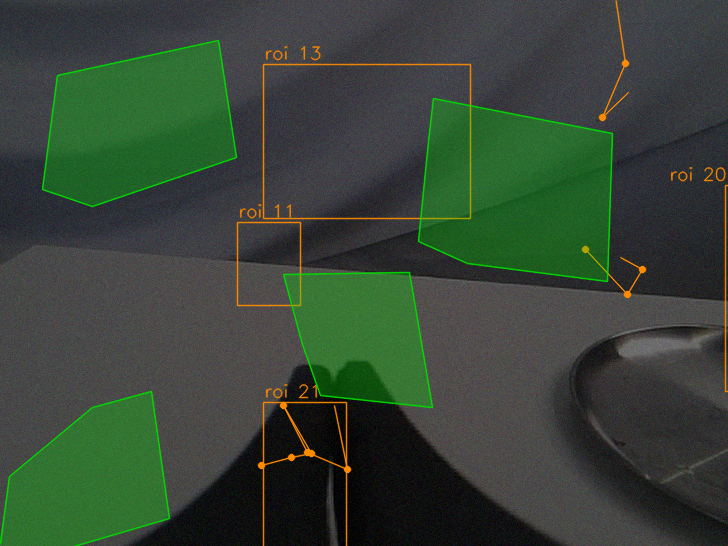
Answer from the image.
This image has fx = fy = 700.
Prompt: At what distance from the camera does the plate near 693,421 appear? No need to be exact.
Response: The plate near 693,421 lies at roughly 47cm from the camera.

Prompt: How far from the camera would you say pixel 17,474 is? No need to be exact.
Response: The estimated depth of pixel 17,474 from the camera is 43cm.

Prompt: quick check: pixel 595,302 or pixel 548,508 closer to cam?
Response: Weighing pixel 595,302 against pixel 548,508 for camera distance, the nearer is pixel 548,508.

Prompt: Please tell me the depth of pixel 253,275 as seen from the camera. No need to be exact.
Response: In this image, the depth of pixel 253,275 is roughly 70cm.

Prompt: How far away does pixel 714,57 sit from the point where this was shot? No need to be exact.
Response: Seen from the camera, pixel 714,57 lies at a depth of 97cm.

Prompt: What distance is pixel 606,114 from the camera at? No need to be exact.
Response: The distance from the camera to pixel 606,114 is 100cm.

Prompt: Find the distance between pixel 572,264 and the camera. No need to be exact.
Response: The estimated depth of pixel 572,264 from the camera is 110cm.

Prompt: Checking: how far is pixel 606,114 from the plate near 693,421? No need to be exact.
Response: The 3D distance between pixel 606,114 and the plate near 693,421 comes to 63cm.

